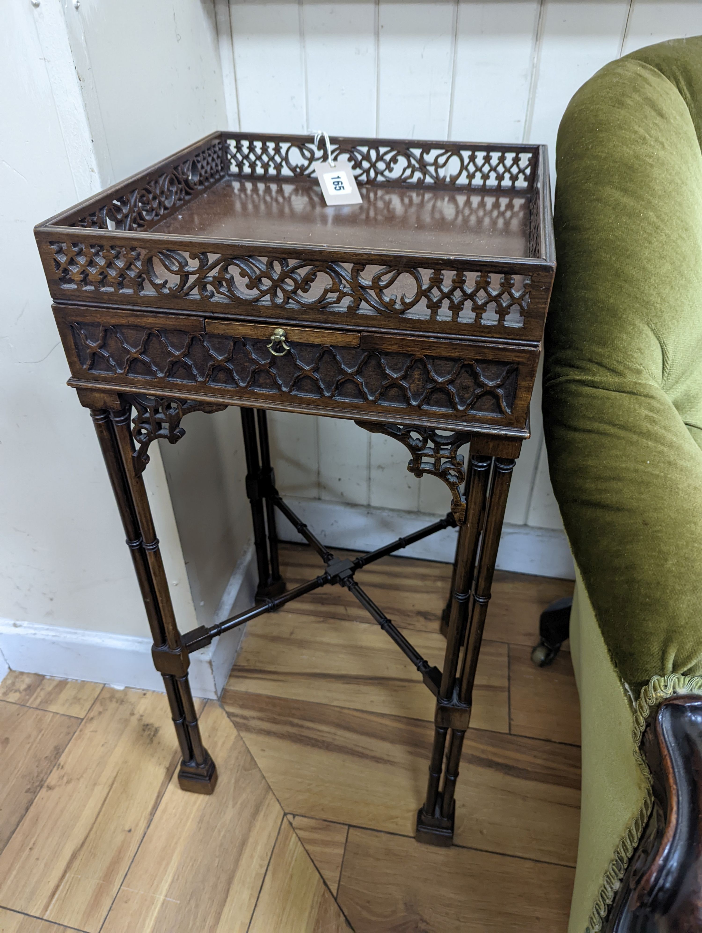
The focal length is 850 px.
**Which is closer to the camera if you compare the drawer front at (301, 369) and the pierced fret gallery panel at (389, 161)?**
the drawer front

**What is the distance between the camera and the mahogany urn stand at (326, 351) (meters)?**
0.651 meters

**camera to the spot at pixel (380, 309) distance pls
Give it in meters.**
0.623 meters

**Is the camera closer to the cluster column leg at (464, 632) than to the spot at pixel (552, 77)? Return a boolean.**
true

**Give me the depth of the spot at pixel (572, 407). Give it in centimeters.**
70.3 centimeters

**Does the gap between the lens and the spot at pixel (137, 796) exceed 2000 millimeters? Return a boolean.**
false

